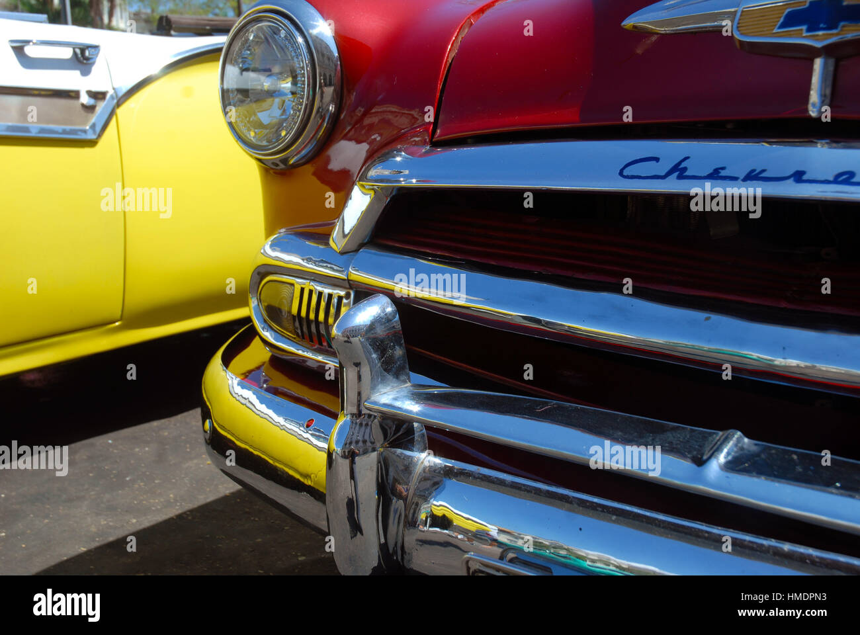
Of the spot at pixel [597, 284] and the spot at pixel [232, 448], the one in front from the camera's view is the spot at pixel [597, 284].
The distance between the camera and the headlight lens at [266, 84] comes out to 1.48m.
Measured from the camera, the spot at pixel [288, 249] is 1.50m away.
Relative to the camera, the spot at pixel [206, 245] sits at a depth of 2.14m.
